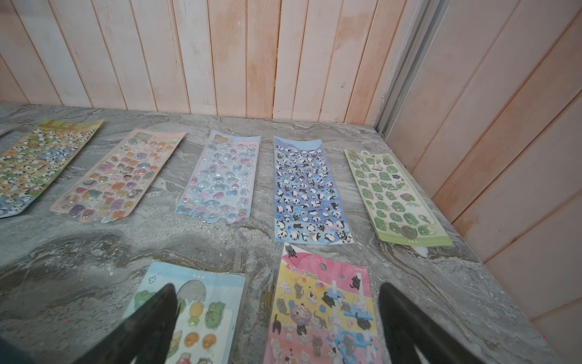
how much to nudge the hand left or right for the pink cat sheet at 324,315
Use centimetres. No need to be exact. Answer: 4 cm right, approximately.
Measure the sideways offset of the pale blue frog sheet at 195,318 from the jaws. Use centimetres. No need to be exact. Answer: About 8 cm left, I think.
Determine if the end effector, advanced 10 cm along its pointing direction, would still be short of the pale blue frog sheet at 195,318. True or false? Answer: false
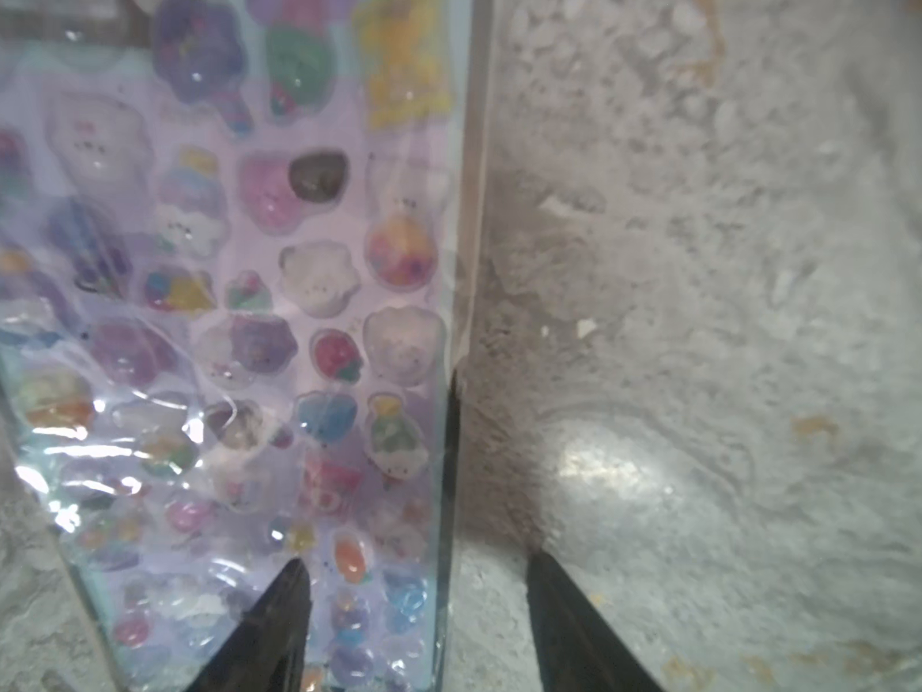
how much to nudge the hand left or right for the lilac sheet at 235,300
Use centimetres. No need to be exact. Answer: 4 cm left, approximately.
